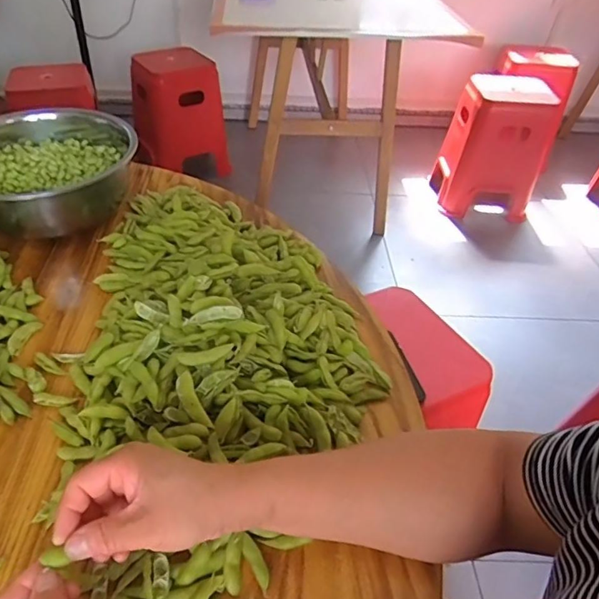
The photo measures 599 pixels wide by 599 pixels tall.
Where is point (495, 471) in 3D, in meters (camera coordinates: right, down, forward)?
(0.147, 0.130, 0.376)

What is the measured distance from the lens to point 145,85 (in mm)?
2142

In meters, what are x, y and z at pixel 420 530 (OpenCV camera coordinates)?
(0.087, 0.169, 0.356)

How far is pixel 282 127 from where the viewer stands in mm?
1888

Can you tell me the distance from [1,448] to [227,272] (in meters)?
0.281

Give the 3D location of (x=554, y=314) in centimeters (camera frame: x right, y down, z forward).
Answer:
(99.8, 6.5, 203.5)

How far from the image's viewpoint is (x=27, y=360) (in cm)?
48.8

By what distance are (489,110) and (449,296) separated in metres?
0.981

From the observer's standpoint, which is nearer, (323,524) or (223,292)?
(323,524)

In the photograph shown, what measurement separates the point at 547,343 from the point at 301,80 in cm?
180.2

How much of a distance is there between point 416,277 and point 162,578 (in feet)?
6.288

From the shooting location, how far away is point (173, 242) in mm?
613

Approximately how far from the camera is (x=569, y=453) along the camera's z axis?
1.068 feet

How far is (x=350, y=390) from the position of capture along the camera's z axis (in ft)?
1.632

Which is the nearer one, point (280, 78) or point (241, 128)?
point (280, 78)

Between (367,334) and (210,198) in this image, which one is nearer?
(367,334)

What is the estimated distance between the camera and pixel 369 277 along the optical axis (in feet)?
7.274

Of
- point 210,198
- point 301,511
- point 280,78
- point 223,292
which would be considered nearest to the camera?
point 301,511

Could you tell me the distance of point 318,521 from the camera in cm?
34.6

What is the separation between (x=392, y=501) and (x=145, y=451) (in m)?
0.180

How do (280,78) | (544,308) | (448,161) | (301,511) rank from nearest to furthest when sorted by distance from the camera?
(301,511), (280,78), (544,308), (448,161)

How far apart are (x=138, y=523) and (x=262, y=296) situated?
0.308 meters

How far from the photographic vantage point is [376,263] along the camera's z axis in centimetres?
224.0
